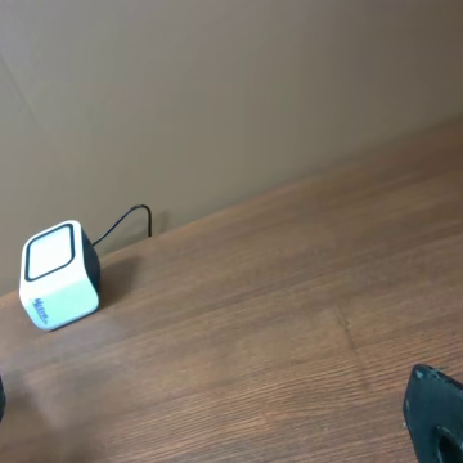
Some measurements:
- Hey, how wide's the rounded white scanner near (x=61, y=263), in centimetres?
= 10.2
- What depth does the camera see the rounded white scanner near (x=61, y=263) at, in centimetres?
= 52.0
